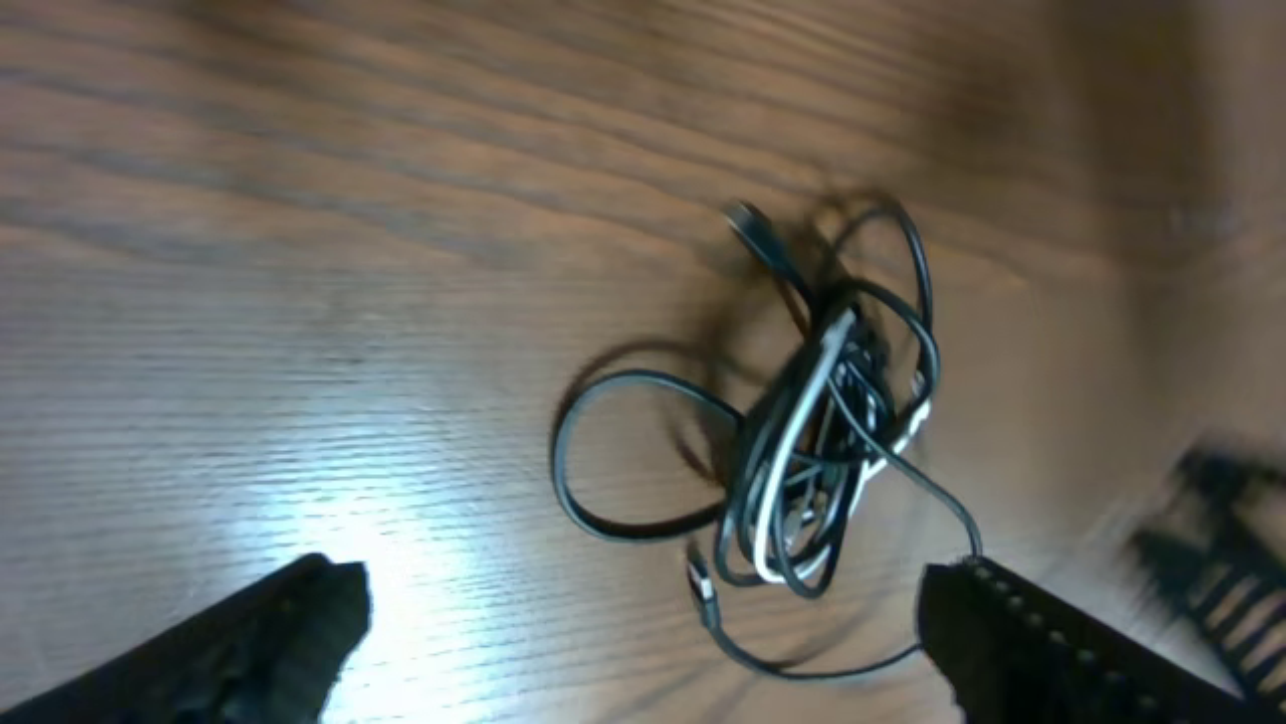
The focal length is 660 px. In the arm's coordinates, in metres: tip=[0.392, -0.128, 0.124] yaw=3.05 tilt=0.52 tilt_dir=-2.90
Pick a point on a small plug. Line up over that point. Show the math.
Small plug: pixel (748, 228)
Spot straight below the gripper: (447, 361)
Gap right in the picture ~ 0.111 m
Gap up in the picture ~ 0.038 m
Picture right, in the arm's axes = (cos(yaw), sin(yaw)) = (cos(3.05), sin(3.05)) = (-0.996, 0.091)
Picture up, in the arm's axes = (-sin(yaw), cos(yaw)) = (-0.091, -0.996)
Move = gap right * picture right + gap up * picture up = 0.111 * (-0.996, 0.091) + 0.038 * (-0.091, -0.996) = (-0.114, -0.028) m
Target = tip + move = (0.392, -0.128) + (-0.114, -0.028) = (0.278, -0.156) m
Length of the move = sqrt((-0.114)**2 + (-0.028)**2) = 0.117 m
Lined up before moving (within 0.02 m)? 0.117 >= 0.02, so no
